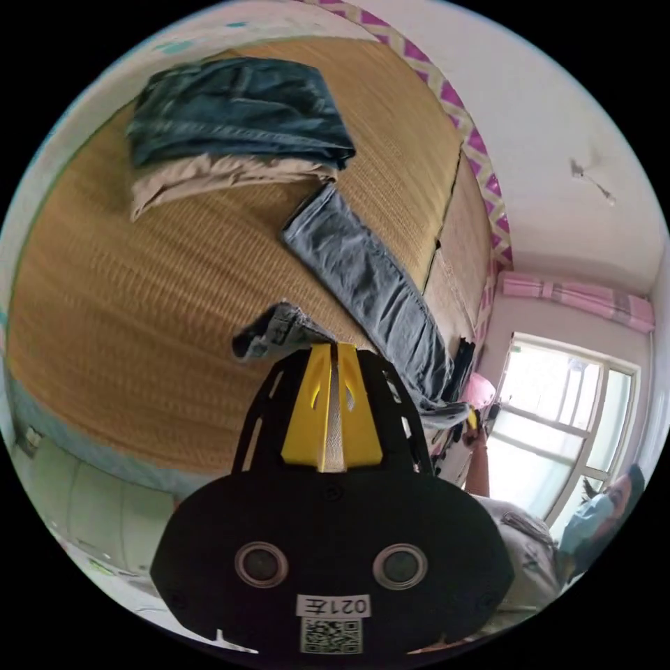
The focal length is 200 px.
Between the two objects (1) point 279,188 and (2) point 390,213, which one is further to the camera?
(2) point 390,213

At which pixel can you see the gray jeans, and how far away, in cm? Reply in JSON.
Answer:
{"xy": [370, 279], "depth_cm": 53.5}

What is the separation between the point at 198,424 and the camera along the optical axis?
1.077 ft

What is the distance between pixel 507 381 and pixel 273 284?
2798 millimetres

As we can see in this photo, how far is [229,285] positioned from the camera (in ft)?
1.09

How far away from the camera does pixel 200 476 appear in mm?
332

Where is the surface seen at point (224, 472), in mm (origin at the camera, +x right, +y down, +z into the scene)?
(-282, 323, 368)

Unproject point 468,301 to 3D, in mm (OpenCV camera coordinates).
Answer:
(980, -288, 1291)

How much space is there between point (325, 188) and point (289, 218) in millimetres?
116

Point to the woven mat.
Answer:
(139,307)

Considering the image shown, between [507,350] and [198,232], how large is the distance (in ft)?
9.24

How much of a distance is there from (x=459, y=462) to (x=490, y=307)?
1.91m

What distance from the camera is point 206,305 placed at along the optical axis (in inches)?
12.27

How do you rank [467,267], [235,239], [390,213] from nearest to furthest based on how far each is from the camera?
[235,239] < [390,213] < [467,267]

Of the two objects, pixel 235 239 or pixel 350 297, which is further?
pixel 350 297

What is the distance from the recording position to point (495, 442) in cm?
171.5

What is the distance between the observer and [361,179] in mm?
460

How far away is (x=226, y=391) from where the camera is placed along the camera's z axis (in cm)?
36.1

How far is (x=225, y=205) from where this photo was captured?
0.935ft
